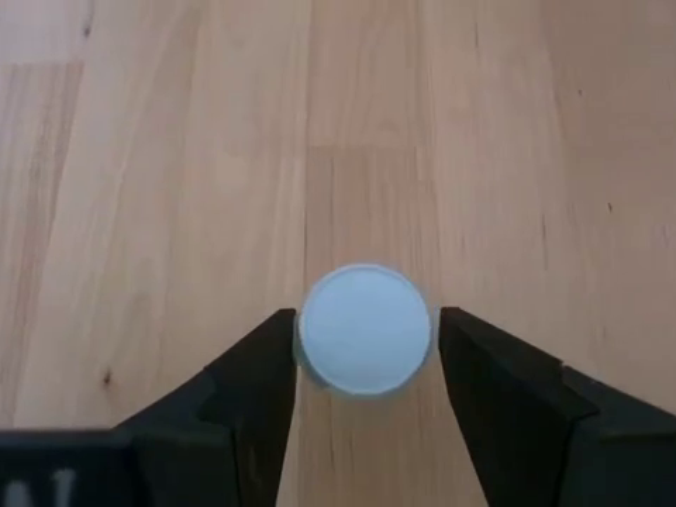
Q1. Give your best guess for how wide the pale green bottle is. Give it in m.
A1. 0.026m.

